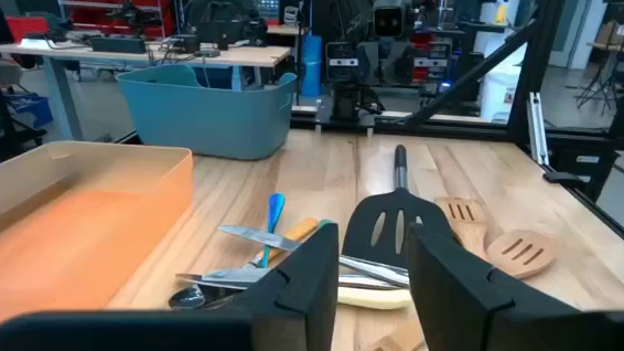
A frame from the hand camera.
<question>Would at least one of these be false in the camera view: 'the blade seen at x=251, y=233 is left of the gripper', 'the gripper is right of the blade'?</question>
<answer>No.</answer>
<question>If the gripper pulled the blade sideways toward itself, which way would the blade slide, left or right, from the camera's view?</question>
<answer>Right.</answer>
